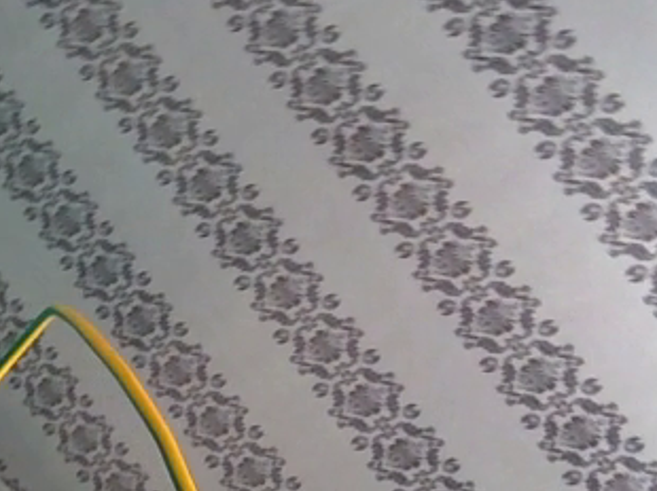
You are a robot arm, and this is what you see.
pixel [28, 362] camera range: 81 centimetres.
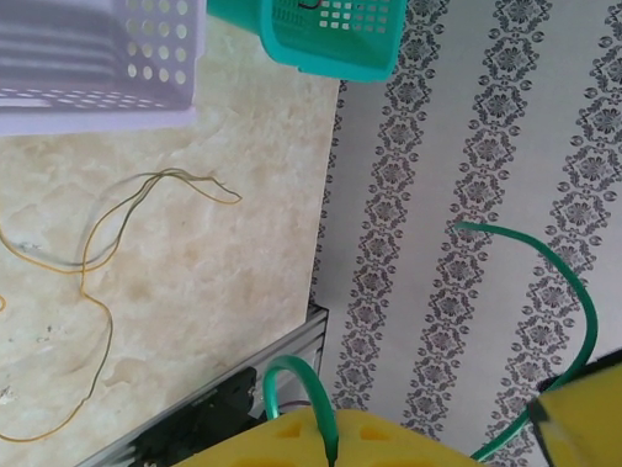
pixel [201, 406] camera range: 56 centimetres.
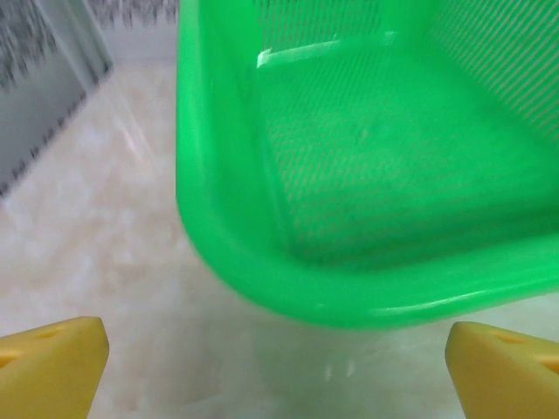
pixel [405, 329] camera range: 18 centimetres.
